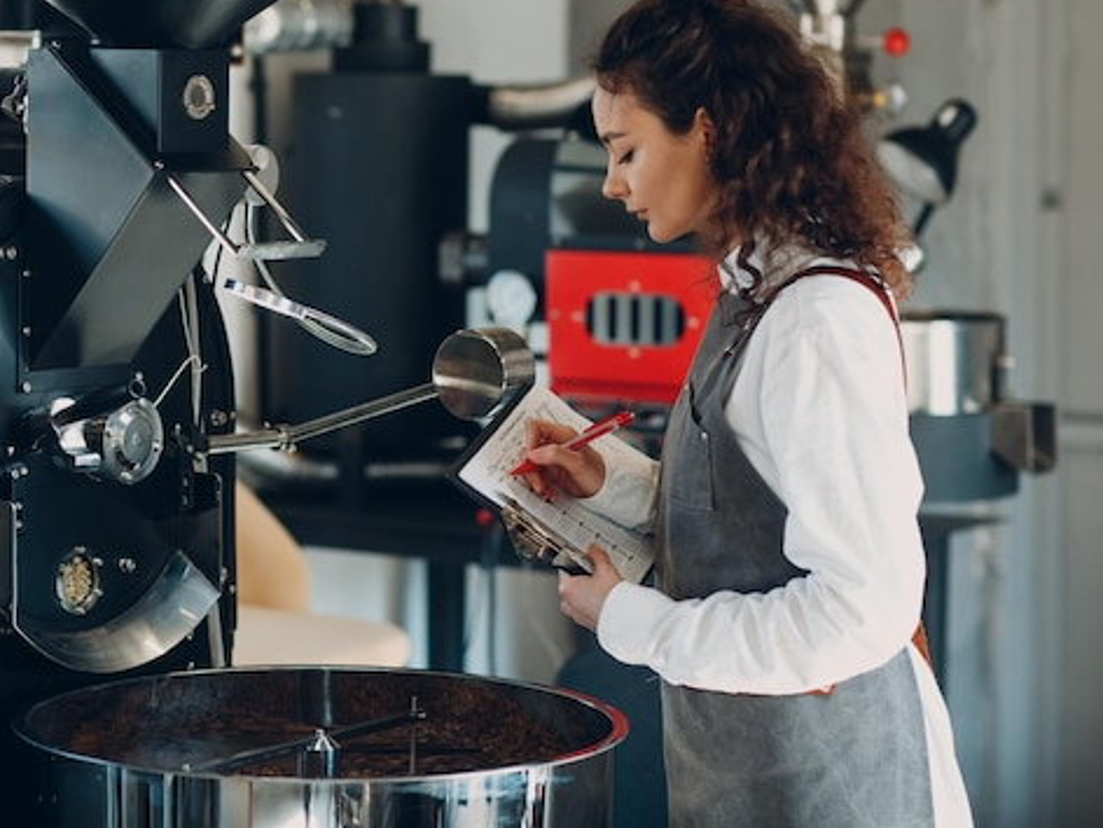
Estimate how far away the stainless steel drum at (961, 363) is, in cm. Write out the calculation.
Opposite edges: (906, 364), (1009, 364)
True size ≈ 17.4 cm
Size in the image = 1009 - 906 = 103 px
Focal length ≈ 2390 px
Distance = focal length × true size / size in the image = 2390 × 17.4 / 103 = 403.7 cm
